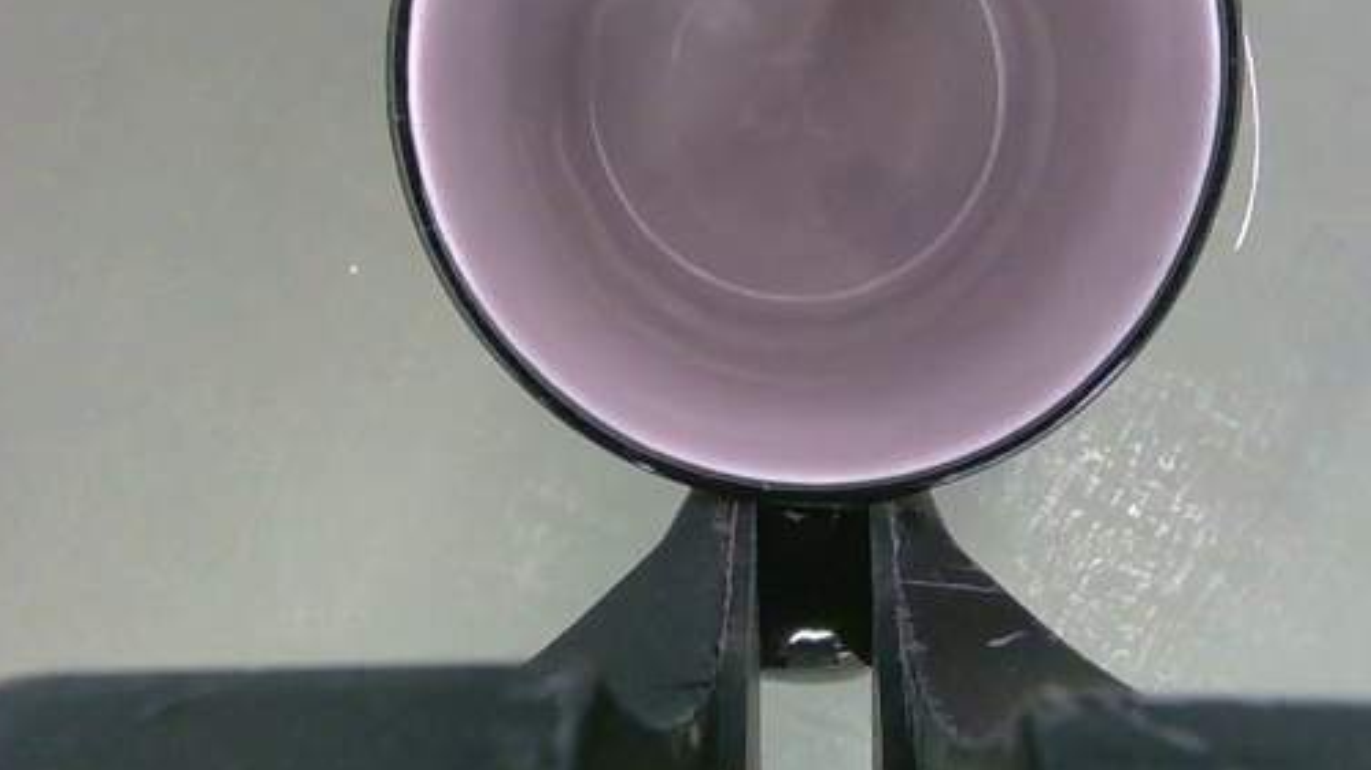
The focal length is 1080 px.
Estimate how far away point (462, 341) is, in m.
0.201
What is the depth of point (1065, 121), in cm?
13.6
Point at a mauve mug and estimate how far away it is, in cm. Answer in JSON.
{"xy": [813, 39], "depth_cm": 16.4}
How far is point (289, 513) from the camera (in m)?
0.207
